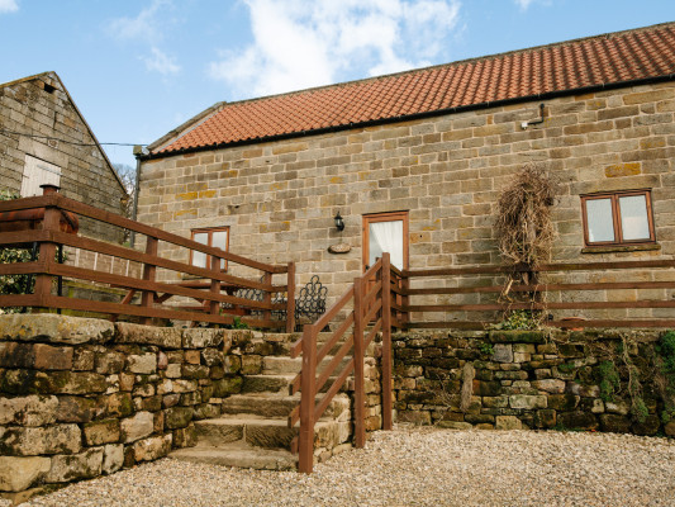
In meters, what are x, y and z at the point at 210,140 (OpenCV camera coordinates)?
(-2.73, -2.45, 11.57)

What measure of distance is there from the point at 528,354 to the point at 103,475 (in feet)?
16.0

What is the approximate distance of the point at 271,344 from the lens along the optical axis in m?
6.64

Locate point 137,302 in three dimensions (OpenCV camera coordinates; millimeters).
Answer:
(-4008, 976, 10737)

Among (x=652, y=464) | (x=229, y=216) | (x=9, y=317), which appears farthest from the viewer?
(x=229, y=216)

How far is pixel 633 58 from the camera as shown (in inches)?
380

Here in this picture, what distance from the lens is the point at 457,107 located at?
30.8ft

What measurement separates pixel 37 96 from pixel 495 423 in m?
13.4

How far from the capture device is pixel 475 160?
9167 millimetres

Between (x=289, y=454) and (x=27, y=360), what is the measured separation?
2.25 m

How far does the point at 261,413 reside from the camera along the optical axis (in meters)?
5.49

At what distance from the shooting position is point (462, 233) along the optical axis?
8.98 meters

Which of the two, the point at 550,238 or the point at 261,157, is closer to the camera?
the point at 550,238

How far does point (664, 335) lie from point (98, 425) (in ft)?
19.6

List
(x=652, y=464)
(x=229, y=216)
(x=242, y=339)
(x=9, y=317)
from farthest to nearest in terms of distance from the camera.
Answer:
(x=229, y=216), (x=242, y=339), (x=652, y=464), (x=9, y=317)

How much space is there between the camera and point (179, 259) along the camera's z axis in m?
11.1

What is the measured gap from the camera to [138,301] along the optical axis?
35.4 feet

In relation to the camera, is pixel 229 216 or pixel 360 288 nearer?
pixel 360 288

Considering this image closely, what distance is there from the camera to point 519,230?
24.8ft

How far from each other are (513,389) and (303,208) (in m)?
5.23

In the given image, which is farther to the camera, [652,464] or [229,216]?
[229,216]

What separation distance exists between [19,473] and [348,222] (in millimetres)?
6916

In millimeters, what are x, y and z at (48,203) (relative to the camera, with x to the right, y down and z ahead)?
(-2229, -386, 4138)
